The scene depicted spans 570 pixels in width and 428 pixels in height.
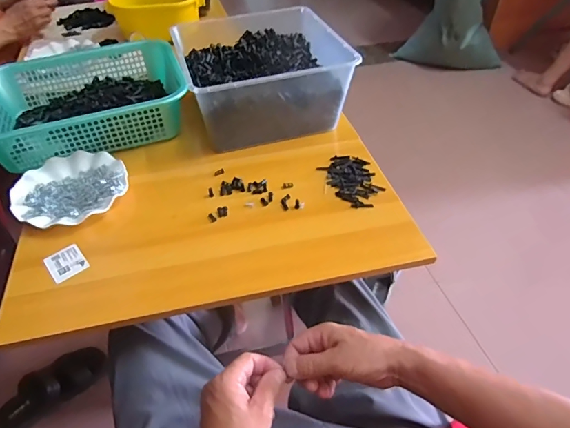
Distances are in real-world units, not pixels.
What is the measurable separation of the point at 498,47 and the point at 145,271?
2.219 m

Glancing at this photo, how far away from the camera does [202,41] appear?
88.6 cm

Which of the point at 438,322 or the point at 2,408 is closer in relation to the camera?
the point at 2,408

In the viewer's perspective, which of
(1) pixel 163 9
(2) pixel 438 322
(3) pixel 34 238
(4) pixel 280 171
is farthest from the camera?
(2) pixel 438 322

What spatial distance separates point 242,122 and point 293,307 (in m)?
0.459

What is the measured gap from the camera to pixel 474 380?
408 mm

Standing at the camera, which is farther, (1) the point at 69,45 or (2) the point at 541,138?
(2) the point at 541,138

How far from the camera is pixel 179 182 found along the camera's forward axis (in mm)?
703

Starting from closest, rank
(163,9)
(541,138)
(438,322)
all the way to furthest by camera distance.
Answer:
(163,9), (438,322), (541,138)

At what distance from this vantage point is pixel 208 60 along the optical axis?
33.60 inches

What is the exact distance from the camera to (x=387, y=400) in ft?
1.701

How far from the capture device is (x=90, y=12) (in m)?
1.248

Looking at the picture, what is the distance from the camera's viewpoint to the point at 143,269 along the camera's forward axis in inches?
23.23

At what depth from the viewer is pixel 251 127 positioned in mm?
741

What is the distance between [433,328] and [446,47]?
1.330 m

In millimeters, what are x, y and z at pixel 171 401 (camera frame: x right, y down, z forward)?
(-146, 241, 519)

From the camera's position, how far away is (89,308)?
53.8 centimetres

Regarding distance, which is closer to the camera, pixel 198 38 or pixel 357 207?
pixel 357 207

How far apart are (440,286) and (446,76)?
1.266 meters

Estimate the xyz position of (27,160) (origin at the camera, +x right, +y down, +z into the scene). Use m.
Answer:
(-0.463, -0.096, 0.725)

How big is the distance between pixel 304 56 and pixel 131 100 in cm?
36.8

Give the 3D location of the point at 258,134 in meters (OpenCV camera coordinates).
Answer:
(-0.049, -0.142, 0.752)

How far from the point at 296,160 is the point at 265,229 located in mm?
172
